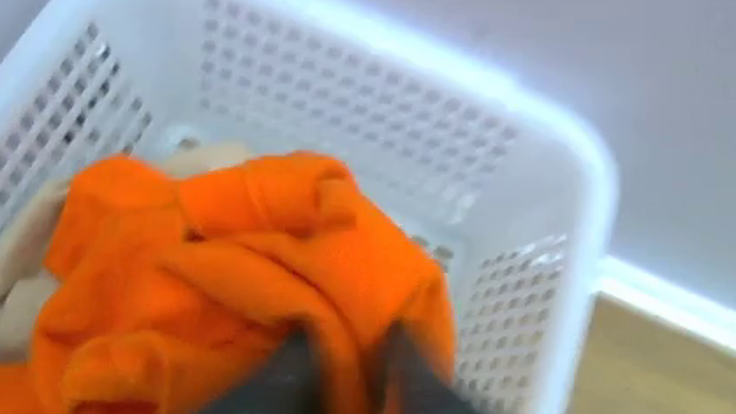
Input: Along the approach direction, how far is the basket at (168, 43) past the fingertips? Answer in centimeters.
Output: 23.1 centimeters
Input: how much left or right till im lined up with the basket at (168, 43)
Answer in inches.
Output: 4.1 inches to the left
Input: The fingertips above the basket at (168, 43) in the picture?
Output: no
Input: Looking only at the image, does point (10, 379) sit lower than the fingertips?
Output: yes
